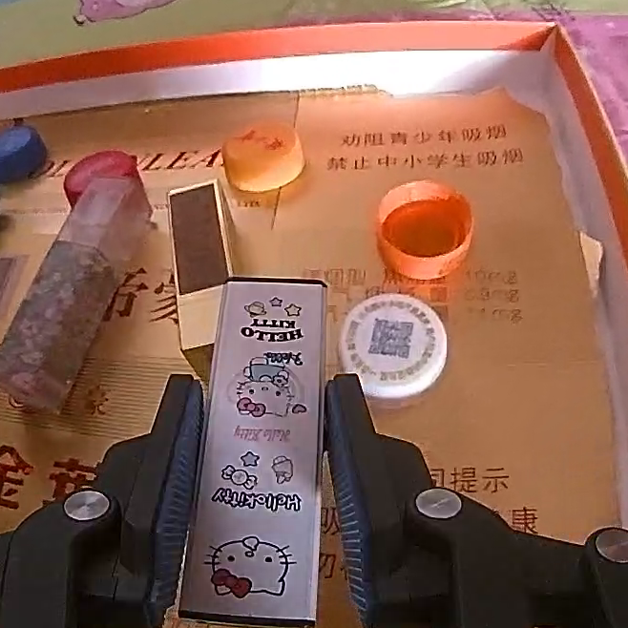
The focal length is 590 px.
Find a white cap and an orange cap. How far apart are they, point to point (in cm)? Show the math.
White cap: pixel (392, 342), depth: about 15.0 cm
Orange cap: pixel (424, 220), depth: about 17.8 cm
Gap across the image: about 3.6 cm
Depth gap = 17.8 - 15.0 = 2.8 cm
Straight-line distance = sqrt(gap across the image^2 + depth gap^2) = sqrt(3.6^2 + 2.8^2) = 4.6 cm
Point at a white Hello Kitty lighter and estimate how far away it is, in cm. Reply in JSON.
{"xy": [255, 539], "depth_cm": 9.9}
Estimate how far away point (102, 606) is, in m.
0.066
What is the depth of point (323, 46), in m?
0.234
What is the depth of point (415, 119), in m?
0.227
